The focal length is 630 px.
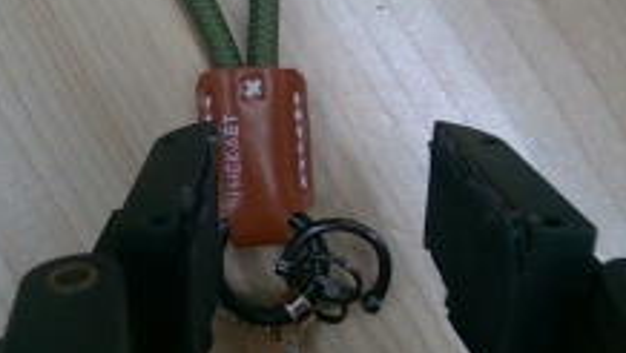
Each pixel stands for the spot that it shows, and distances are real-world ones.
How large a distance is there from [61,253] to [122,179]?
23 mm

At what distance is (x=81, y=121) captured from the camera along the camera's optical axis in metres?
0.147

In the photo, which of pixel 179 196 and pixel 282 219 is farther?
pixel 282 219

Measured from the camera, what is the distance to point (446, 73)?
149 mm

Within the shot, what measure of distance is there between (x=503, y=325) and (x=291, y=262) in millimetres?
68

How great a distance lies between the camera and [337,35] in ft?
0.486

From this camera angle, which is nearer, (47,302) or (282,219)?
(47,302)

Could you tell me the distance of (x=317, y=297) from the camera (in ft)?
0.456

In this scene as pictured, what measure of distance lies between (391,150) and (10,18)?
98 mm

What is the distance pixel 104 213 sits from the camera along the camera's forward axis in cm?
14.8

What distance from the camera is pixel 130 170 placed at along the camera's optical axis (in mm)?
148

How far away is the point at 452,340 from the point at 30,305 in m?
0.108

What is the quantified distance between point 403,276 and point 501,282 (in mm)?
72

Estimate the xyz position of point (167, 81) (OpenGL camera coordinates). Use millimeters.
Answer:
(-35, 23, -148)

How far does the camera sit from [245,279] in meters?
0.148

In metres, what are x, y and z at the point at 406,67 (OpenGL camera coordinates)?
(0.022, 0.026, -0.149)

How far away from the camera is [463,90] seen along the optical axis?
149mm

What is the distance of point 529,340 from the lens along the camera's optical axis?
7.8cm

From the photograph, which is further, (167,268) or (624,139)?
(624,139)

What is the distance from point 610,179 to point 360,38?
67 millimetres

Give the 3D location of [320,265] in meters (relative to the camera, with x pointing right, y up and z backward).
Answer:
(0.001, -0.019, -0.140)
